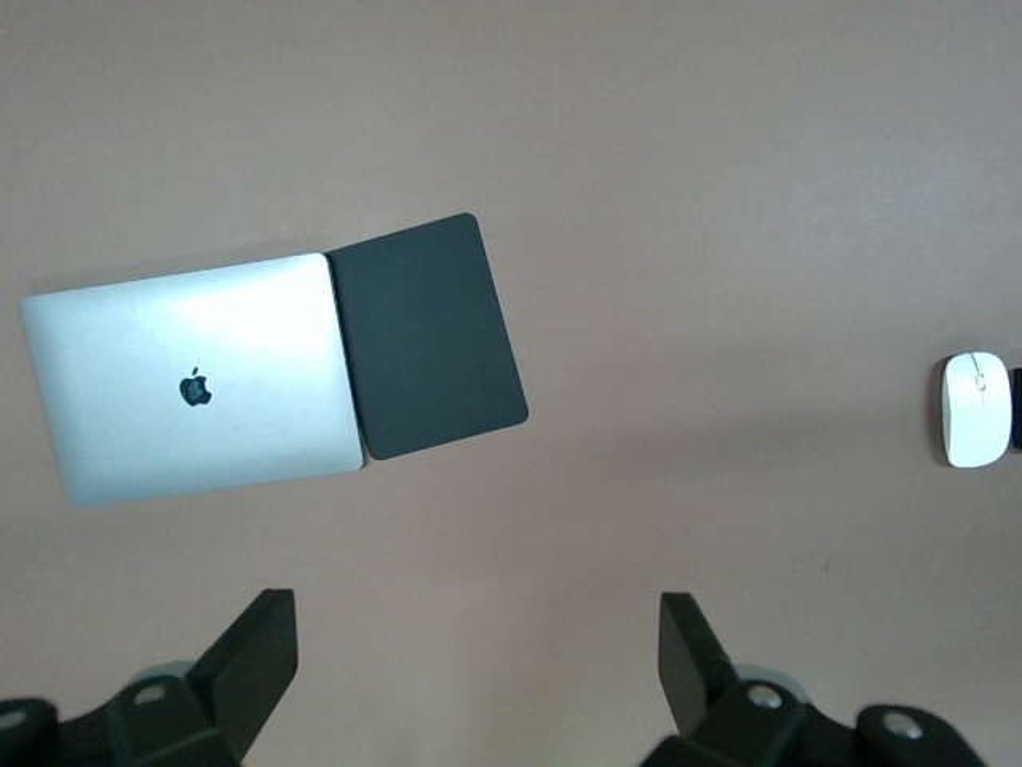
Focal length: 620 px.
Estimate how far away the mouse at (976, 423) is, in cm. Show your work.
Actual size ≈ 11.2 cm
Opposite edges: (976, 352), (976, 467)
Size in the image = 467 - 352 = 115 px
Distance from the camera = focal length × actual size / size in the image = 620 × 11.2 / 115 = 60.4 cm
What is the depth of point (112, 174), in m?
0.577
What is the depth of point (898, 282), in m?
0.588
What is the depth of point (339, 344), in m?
0.586
